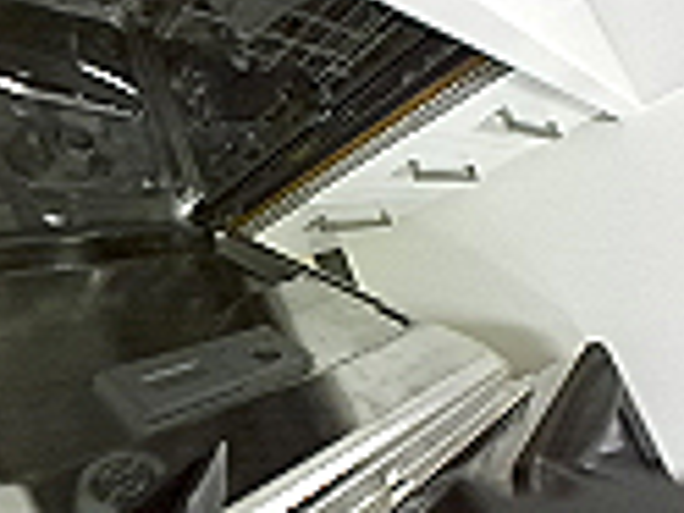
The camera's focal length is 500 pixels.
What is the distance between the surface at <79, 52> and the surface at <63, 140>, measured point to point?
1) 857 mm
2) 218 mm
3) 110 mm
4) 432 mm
2
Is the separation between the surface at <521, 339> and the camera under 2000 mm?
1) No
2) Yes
2
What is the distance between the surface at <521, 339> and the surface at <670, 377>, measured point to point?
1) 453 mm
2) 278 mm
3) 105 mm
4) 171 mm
2
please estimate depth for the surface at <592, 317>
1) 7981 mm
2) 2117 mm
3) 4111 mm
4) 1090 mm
4
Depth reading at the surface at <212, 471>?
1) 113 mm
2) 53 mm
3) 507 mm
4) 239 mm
1
